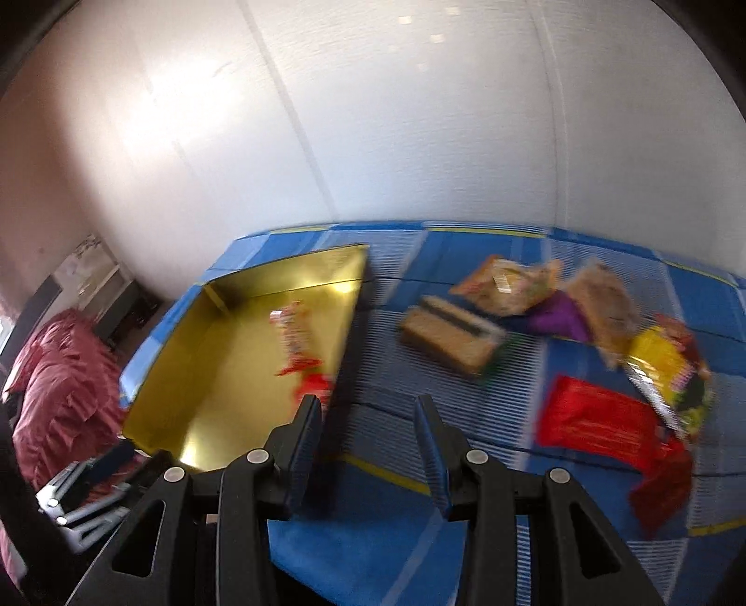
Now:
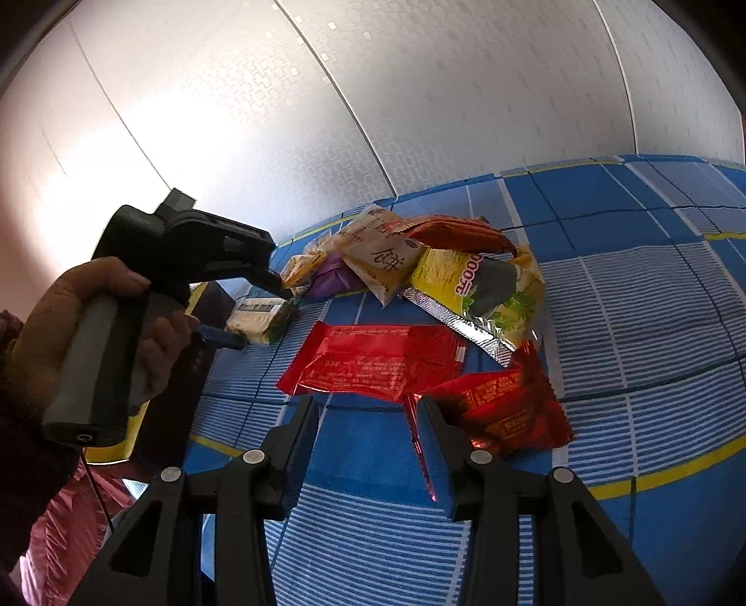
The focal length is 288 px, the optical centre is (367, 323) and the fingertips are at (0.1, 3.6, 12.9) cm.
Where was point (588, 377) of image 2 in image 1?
[707, 462]
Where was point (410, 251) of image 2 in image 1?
[634, 327]
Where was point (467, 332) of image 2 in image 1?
[667, 418]
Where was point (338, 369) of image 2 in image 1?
[592, 430]
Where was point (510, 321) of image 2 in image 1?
[696, 422]
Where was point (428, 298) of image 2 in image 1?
[644, 379]
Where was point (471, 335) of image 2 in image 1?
[669, 421]
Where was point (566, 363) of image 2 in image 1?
[700, 450]
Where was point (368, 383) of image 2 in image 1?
[616, 447]
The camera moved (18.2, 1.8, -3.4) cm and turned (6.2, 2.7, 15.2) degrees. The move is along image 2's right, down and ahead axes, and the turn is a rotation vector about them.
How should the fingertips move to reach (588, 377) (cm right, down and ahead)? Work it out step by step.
Same point in image 1: (707, 462)
Lens distortion: too large to triangulate
Depth ≈ 10.9 cm
Right of the camera ≈ 11.0 cm
Down from the camera ≈ 2.6 cm
Offset = (right, down, depth) − fingertips = (11.0, 2.6, 10.9) − (0.1, 3.6, 12.9) = (10.9, -1.0, -2.0) cm
If I closed now, would that point be between the fingertips? no
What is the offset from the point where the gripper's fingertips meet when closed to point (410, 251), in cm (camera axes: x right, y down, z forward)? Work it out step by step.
Same point in image 1: (634, 327)
Lens distortion: too large to triangulate
Depth ≈ 21.0 cm
Right of the camera ≈ 3.2 cm
Down from the camera ≈ -5.4 cm
Offset = (right, down, depth) − fingertips = (3.2, -5.4, 21.0) − (0.1, 3.6, 12.9) = (3.1, -9.0, 8.1) cm
If I closed now, would that point be between the fingertips? no
